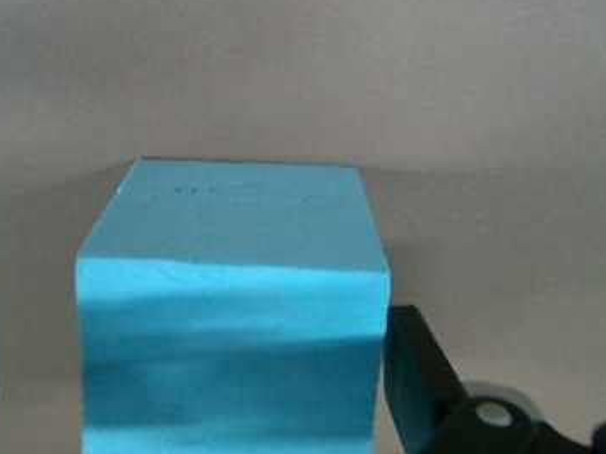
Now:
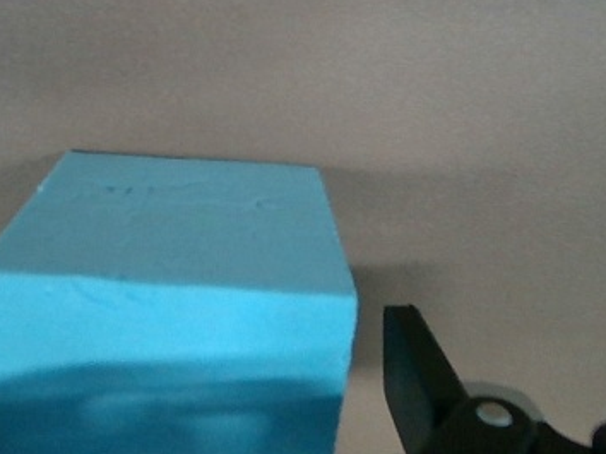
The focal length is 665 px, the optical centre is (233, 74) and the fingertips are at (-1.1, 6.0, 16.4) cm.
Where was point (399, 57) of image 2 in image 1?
[425, 68]
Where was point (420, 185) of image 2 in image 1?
[448, 181]
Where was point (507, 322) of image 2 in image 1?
[530, 303]
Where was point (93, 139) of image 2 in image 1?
[159, 147]
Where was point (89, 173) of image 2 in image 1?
[159, 177]
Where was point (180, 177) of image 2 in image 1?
[236, 178]
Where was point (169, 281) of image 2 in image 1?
[234, 263]
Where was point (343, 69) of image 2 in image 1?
[375, 80]
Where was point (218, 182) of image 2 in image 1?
[269, 182]
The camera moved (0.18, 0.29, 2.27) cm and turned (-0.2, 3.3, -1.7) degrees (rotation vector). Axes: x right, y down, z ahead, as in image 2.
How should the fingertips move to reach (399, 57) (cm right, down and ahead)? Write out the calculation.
Same point in image 1: (425, 68)
Lens distortion: small
Without the rotation = (425, 68) rotated by (0.2, -3.3, 1.7) degrees = (384, 71)
Disparity in x = 384 - 399 = -15 px
Pixels from centre = 384 - 233 = 151 px
Depth = (focal length * move right - pixels from centre * move ahead) / disparity = (665 * 0.18 - 151 * 2.27) / (-15) = (119.7 - 342.77) / (-15) = -223.07 / (-15) = 14.9 cm
Right of the camera = (x - centre x) * depth / focal length = (399 - 233) * 14.9 / 665 = 3.7 cm
Down from the camera = (y - centre y) * depth / focal length = (57 - 74) * 14.9 / 665 = -0.4 cm
Offset = (right, down, depth) - fingertips = (3.7, -0.4, 14.9) - (-1.1, 6.0, 16.4) = (4.8, -6.4, -1.5) cm
Between the fingers? no
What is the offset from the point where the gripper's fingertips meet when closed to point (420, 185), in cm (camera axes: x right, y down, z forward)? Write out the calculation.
Same point in image 1: (448, 181)
Lens distortion: small
Without the rotation = (448, 181) rotated by (0.2, -3.3, 1.7) degrees = (403, 183)
Disparity in x = 403 - 420 = -17 px
Pixels from centre = 403 - 233 = 170 px
Depth = (focal length * move right - pixels from centre * move ahead) / disparity = (665 * 0.18 - 170 * 2.27) / (-17) = (119.7 - 385.9) / (-17) = -266.2 / (-17) = 15.7 cm
Right of the camera = (x - centre x) * depth / focal length = (420 - 233) * 15.7 / 665 = 4.4 cm
Down from the camera = (y - centre y) * depth / focal length = (185 - 74) * 15.7 / 665 = 2.6 cm
Offset = (right, down, depth) - fingertips = (4.4, 2.6, 15.7) - (-1.1, 6.0, 16.4) = (5.5, -3.4, -0.7) cm
Between the fingers? no
